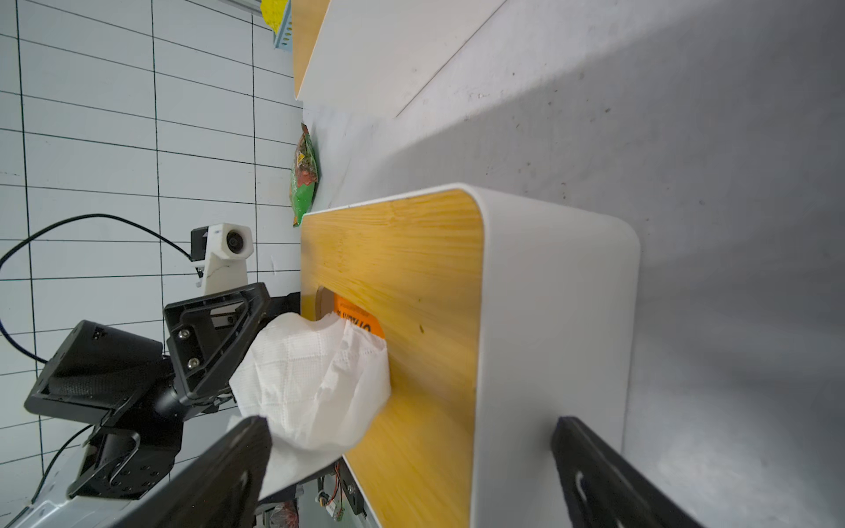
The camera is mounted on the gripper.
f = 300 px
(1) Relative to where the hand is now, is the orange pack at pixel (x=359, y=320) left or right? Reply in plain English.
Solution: Left.
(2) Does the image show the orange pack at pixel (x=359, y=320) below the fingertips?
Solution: No.
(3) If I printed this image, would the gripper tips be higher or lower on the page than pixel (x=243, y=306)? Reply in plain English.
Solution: The gripper tips are lower in the image.
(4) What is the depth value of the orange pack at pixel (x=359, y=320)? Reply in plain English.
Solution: I'd say 0.144 m.
